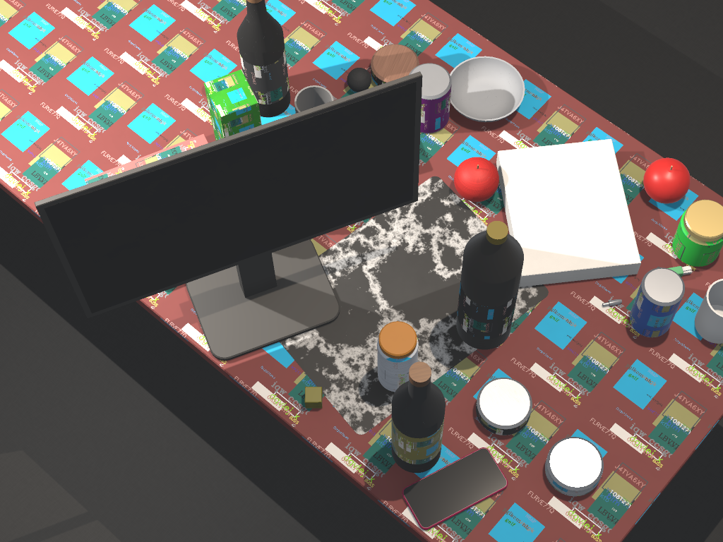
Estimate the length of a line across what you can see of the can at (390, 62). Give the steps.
Actual size ≈ 8.3 cm
Opposite edges: (371, 69), (415, 54)
Size in the image = √((415 − 371)² + (69 − 54)²) = 46 px
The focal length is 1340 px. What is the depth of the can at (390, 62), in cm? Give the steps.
Distance from the camera = focal length × actual size / size in the image = 1340 × 8.3 / 46 = 241.8 cm
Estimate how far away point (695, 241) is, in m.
2.128
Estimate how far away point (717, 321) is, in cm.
206.9
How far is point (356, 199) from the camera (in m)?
2.017
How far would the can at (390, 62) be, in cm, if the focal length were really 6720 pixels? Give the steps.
Distance from the camera = focal length × actual size / size in the image = 6720 × 8.3 / 46 = 1212.5 cm
